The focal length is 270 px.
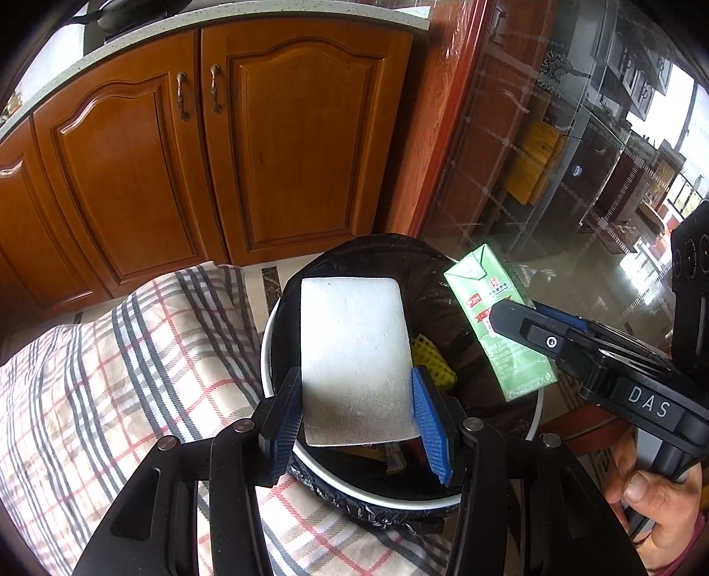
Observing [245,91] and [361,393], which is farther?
[245,91]

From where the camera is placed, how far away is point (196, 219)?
22.83 inches

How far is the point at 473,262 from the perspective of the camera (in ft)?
0.446

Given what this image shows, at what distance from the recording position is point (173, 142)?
40.4 cm

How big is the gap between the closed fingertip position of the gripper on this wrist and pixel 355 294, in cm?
3.9

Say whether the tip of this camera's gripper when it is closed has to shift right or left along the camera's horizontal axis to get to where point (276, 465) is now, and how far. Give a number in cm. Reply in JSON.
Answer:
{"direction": "left", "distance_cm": 2.4}

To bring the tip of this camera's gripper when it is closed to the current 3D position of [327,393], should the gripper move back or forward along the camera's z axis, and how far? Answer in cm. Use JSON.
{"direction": "back", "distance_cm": 2.2}

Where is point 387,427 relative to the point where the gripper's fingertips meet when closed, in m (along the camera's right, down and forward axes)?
(0.013, 0.016, -0.025)

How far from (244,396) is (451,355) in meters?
0.194

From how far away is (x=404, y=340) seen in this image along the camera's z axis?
0.400 ft

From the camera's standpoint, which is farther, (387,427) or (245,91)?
(245,91)

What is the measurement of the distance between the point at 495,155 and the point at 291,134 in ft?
1.396

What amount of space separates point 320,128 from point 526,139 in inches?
16.86

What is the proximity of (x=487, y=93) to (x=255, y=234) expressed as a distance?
665mm

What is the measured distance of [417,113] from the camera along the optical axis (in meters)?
0.560

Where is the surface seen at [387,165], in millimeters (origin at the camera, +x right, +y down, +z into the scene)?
(84, -384, 689)

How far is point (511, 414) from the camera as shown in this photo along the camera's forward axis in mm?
182

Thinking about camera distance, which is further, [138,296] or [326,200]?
[326,200]

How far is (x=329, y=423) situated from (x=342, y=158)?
647 millimetres

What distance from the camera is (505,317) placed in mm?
114

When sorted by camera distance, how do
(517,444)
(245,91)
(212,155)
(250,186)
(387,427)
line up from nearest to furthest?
(517,444) < (387,427) < (245,91) < (212,155) < (250,186)

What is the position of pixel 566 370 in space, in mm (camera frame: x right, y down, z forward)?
(89, 28, 88)

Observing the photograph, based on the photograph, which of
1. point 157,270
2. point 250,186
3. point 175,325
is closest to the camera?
point 175,325

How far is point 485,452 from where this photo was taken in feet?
0.203

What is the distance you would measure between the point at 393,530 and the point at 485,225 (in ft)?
1.723

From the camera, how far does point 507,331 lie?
11.3cm

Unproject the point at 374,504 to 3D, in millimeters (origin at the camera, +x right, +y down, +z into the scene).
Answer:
(9, 108, 118)
